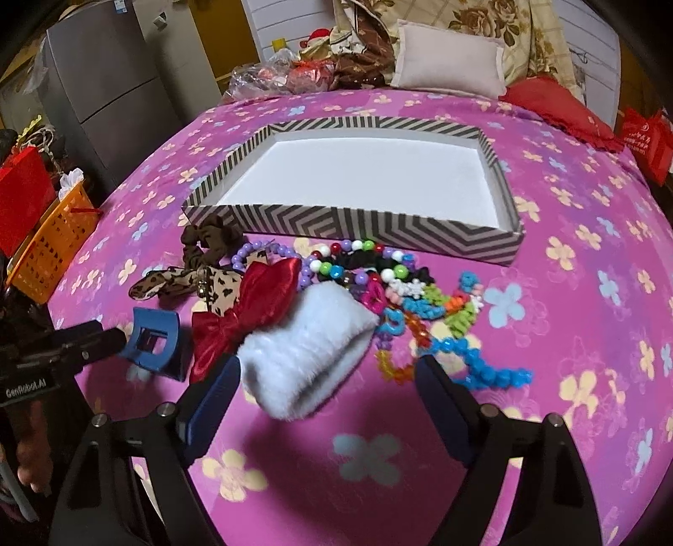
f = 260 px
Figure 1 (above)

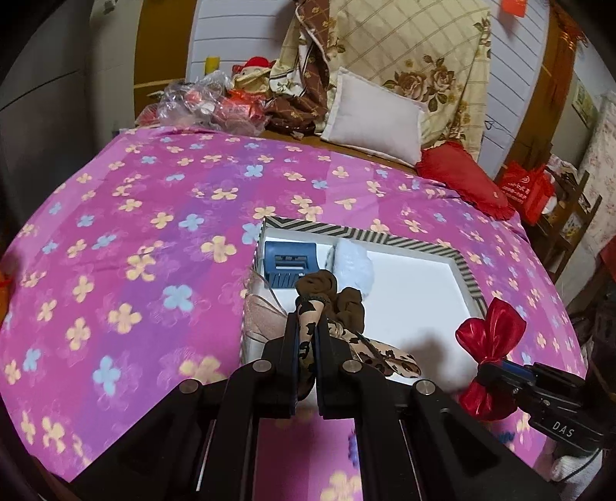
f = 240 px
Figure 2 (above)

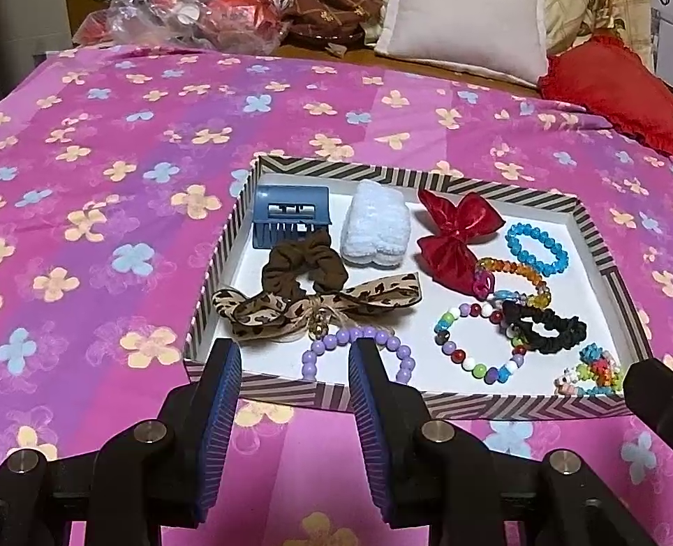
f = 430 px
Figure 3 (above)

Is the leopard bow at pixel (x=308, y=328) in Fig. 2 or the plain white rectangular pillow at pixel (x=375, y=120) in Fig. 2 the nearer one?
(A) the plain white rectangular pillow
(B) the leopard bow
(B) the leopard bow
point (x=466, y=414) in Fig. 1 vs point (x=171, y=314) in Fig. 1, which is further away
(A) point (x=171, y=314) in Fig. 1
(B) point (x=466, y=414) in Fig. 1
(A) point (x=171, y=314) in Fig. 1
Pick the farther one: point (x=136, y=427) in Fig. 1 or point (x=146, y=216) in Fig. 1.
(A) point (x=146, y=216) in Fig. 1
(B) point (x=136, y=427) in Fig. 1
(A) point (x=146, y=216) in Fig. 1
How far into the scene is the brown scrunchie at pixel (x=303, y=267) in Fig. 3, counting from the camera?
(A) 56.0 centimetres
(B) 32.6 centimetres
(B) 32.6 centimetres
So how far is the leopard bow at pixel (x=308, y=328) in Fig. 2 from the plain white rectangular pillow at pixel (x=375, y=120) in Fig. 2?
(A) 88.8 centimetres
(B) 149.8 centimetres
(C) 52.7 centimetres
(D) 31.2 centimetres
(A) 88.8 centimetres
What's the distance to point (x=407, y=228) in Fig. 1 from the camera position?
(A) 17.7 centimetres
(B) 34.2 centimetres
(A) 17.7 centimetres
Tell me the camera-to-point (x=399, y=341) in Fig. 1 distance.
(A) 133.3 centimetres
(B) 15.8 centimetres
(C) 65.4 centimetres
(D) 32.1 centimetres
(B) 15.8 centimetres
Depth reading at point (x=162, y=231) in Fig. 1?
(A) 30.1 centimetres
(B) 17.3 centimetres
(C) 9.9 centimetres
(A) 30.1 centimetres
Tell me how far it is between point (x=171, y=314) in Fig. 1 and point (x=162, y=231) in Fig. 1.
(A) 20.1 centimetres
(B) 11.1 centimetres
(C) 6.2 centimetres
(A) 20.1 centimetres
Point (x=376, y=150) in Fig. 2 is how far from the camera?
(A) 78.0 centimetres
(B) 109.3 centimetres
(A) 78.0 centimetres
